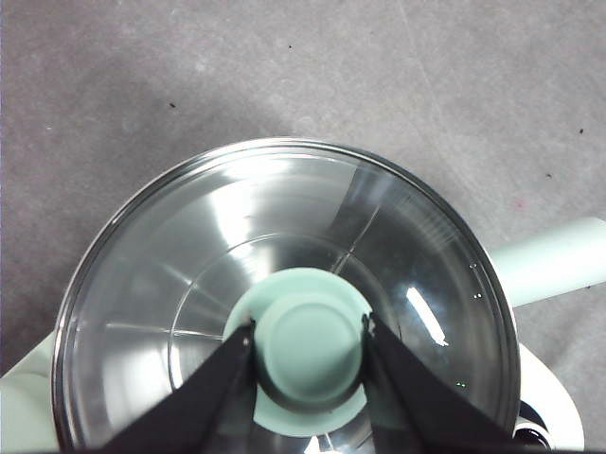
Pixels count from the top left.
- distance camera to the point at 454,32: 36.7 centimetres
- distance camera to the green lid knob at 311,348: 10.7 centimetres
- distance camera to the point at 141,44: 33.2 centimetres
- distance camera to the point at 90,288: 14.9 centimetres
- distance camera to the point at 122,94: 32.0 centimetres
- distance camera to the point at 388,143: 33.5 centimetres
